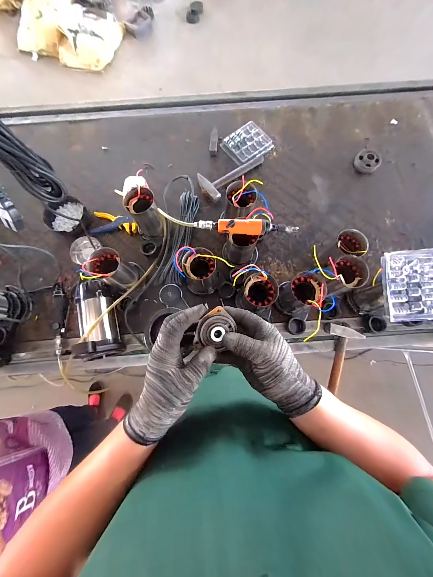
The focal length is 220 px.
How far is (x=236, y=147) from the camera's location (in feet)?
2.831

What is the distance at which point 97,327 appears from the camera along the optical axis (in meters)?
0.636

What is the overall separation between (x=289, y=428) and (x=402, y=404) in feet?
4.671

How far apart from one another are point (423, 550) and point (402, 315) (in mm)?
473

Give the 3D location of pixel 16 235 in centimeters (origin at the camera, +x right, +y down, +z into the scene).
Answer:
(-74.1, -19.7, 80.4)

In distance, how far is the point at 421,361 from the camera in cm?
118.8

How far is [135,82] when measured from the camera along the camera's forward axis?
2046 mm

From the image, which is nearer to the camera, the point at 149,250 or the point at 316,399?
the point at 316,399

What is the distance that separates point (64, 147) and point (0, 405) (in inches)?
64.92

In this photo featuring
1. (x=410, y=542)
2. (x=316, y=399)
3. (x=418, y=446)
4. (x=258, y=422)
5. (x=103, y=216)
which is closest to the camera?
(x=410, y=542)

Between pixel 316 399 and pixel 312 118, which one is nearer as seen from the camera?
pixel 316 399

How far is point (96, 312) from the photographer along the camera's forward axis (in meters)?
0.657

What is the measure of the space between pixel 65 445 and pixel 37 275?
61.5 cm

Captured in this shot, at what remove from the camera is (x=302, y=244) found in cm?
79.2

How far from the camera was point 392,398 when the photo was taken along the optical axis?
1303mm

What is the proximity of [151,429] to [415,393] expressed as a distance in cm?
156.8

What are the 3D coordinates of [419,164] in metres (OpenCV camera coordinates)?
(0.814, -0.498, 0.870)

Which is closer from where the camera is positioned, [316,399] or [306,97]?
[316,399]

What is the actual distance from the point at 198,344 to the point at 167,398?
8.4cm

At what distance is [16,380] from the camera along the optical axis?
143.4 cm

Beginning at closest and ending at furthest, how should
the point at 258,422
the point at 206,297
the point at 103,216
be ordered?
the point at 258,422
the point at 206,297
the point at 103,216

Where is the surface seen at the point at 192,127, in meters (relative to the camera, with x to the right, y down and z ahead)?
(-0.097, -0.664, 0.891)

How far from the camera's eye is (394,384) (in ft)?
4.231
